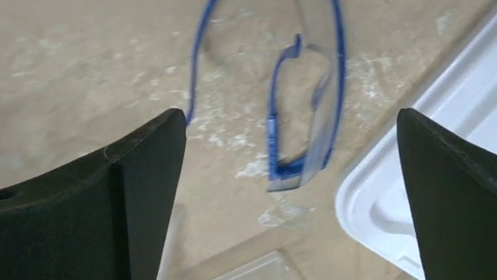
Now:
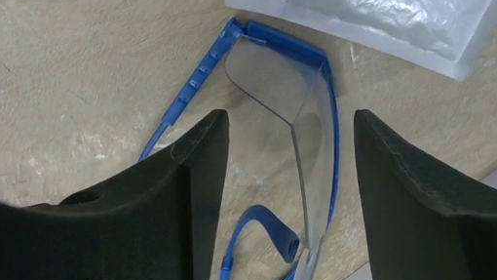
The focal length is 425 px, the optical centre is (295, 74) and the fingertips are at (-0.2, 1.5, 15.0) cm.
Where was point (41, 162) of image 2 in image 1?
[139, 40]
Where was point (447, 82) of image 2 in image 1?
out of view
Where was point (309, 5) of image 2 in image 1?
out of view
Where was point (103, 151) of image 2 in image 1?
[177, 29]
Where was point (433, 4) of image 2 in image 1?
out of view
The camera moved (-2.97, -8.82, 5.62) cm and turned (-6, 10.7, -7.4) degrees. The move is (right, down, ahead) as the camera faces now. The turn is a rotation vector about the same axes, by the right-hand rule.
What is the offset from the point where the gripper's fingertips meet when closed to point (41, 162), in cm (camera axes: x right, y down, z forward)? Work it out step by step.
Match in image 1: (139, 40)
Lens distortion: small
Without the rotation = (139, 40) rotated by (6, -10.7, 7.4) degrees = (47, -38)
Shift in y = -38 − 162 = -200 px
Pixels from centre = -38 − 74 = -112 px
Depth = (focal length × move down − pixels from centre × move ahead) / shift = (425 × (-8.82) − (-112) × 5.62) / (-200) = (-3748.5 − (-629.44)) / (-200) = -3119.06 / (-200) = 15.6 cm
Right of the camera = (x − centre x) × depth / focal length = (41 − 295) × 15.6 / 425 = -9.3 cm
Down from the camera = (y − centre y) × depth / focal length = (162 − 74) × 15.6 / 425 = 3.2 cm
From the fingertips = (right, down, depth) − fingertips = (-9.3, 3.2, 15.6) − (-0.2, 1.5, 15.0) = (-9.1, 1.7, 0.6) cm
Would closing now pinch that exact spot? no
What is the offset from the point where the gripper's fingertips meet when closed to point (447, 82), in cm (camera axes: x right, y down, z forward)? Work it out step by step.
Match in image 1: out of view, so can't triangulate
Depth by eye ≈ 17.0 cm
Right of the camera = (x − centre x) × depth / focal length = (447 − 295) × 17.0 / 425 = 6.1 cm
Down from the camera = (y − centre y) × depth / focal length = (82 − 74) × 17.0 / 425 = 0.3 cm
From the fingertips = (right, down, depth) − fingertips = (6.1, 0.3, 17.0) − (-0.2, 1.5, 15.0) = (6.3, -1.2, 2.0) cm
Would closing now pinch that exact spot? no
